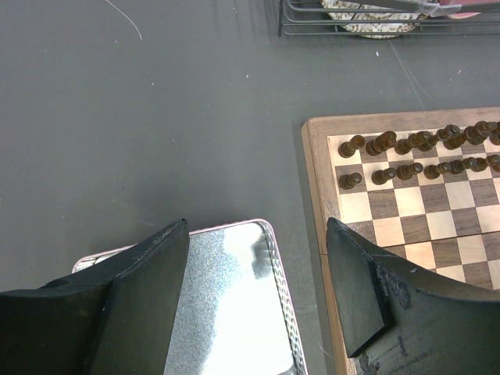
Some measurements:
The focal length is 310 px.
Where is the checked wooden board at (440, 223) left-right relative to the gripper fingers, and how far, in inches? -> Right by 7.7 inches.
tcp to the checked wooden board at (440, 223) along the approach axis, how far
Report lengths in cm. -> ~9.9 centimeters.
